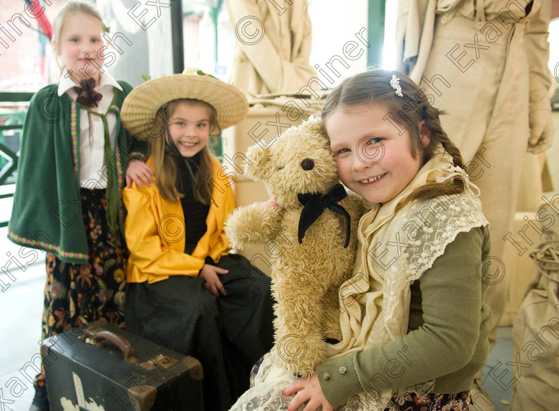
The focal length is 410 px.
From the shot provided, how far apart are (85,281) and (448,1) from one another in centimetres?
152

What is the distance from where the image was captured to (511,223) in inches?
56.9

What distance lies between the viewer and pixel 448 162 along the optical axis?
737 millimetres

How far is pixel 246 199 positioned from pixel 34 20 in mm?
2050

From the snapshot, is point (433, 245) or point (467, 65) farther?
point (467, 65)

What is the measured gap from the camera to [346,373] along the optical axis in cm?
69

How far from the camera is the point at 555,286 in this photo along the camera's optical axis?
122 centimetres

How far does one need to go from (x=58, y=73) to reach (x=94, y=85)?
15 cm

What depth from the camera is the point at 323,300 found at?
0.80 m

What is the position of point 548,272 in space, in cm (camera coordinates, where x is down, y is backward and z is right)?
(20, -126, 82)

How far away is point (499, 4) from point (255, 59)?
0.99 meters

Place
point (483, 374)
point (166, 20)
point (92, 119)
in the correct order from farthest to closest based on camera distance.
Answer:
point (166, 20), point (483, 374), point (92, 119)

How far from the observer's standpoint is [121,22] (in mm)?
2654

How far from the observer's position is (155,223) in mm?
1348

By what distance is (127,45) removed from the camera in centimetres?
270

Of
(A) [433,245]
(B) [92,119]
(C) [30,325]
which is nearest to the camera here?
(A) [433,245]

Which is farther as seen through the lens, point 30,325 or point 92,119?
point 30,325

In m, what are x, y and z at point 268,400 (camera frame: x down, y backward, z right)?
(0.35, -0.74, -0.02)

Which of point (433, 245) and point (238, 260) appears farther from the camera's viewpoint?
point (238, 260)

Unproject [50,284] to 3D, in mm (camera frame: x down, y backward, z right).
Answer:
(262, -1368, -761)

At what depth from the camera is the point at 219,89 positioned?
1.40 m

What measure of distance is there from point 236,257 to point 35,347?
113 centimetres

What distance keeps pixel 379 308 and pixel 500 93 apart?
102cm
